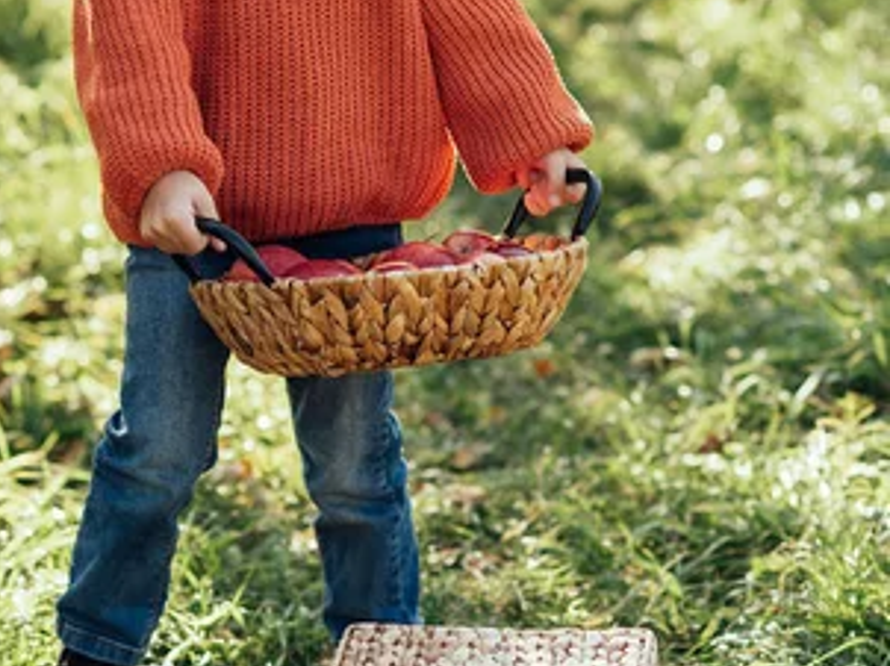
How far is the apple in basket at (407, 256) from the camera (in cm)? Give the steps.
Opposite edges: (371, 261), (454, 256)
Real size ≈ 10.5 cm
Size in pixels = sqrt((454 - 371)^2 + (261 - 256)^2) = 83 px
Focal length ≈ 2490 px
Depth = focal length * real size / size in pixels = 2490 * 10.5 / 83 = 315.0 cm
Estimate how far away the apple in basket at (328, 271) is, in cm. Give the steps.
Opposite edges: (291, 271), (360, 271)
Real size ≈ 8.7 cm
Size in pixels = 360 - 291 = 69 px
Depth = focal length * real size / size in pixels = 2490 * 8.7 / 69 = 314.0 cm
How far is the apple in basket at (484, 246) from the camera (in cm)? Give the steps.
Opposite edges: (445, 250), (521, 238)
Real size ≈ 9.9 cm
Size in pixels = sqrt((521 - 445)^2 + (250 - 238)^2) = 77 px
Depth = focal length * real size / size in pixels = 2490 * 9.9 / 77 = 320.1 cm
